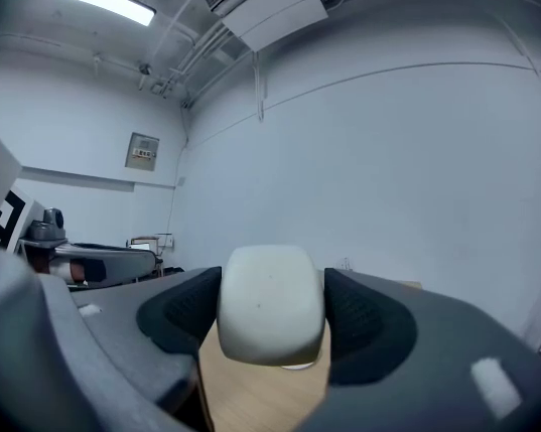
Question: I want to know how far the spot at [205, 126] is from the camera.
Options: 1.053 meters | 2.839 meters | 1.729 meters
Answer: 1.729 meters

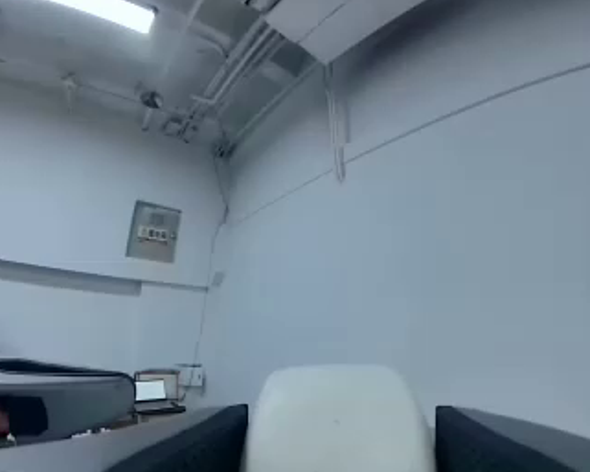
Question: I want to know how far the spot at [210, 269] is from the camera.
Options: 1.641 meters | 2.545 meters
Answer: 2.545 meters

